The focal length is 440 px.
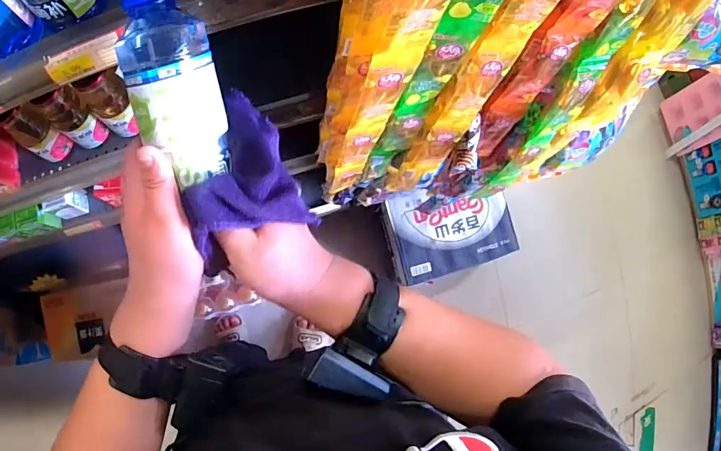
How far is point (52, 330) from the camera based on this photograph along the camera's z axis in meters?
0.932

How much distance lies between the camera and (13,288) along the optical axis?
1014mm

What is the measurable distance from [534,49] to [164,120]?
0.304 m

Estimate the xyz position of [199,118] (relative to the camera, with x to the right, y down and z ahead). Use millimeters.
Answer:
(-107, -74, 275)

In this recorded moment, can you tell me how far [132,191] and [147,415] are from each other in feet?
0.574

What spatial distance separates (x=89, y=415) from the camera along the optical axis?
256mm

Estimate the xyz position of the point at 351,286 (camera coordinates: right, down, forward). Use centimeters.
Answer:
(-0.6, 4.5, 32.1)

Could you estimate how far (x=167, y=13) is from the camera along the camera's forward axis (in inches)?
9.73

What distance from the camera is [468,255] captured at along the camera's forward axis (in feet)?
4.003

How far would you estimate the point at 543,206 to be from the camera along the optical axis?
1.220 m

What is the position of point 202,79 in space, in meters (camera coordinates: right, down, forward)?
(-0.103, -0.100, 0.269)

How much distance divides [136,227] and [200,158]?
0.215 feet

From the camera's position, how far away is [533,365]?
0.319 m

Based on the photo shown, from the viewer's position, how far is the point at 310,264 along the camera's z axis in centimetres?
31.8

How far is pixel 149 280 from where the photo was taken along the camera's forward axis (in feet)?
0.877
